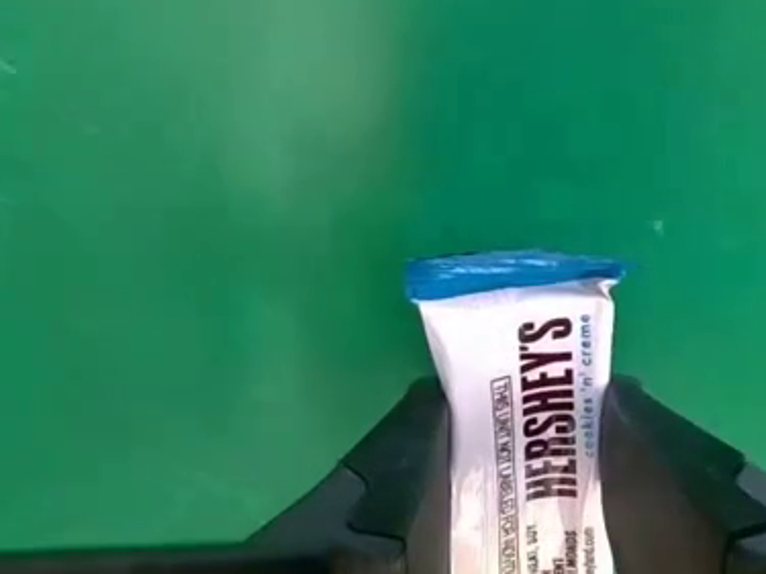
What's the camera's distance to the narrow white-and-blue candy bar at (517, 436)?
~9.8 centimeters

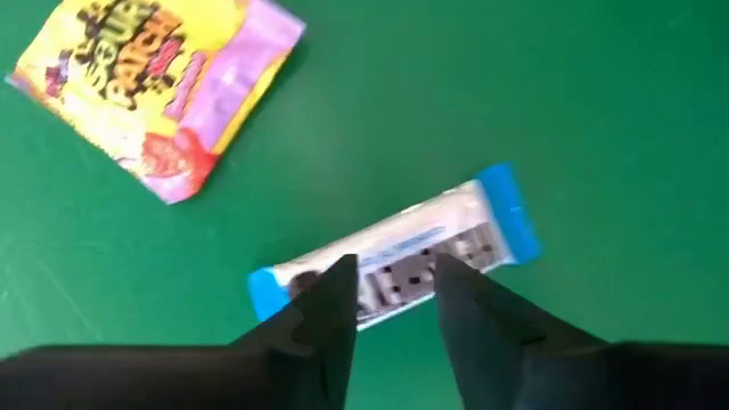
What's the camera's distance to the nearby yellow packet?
~12.8 centimeters

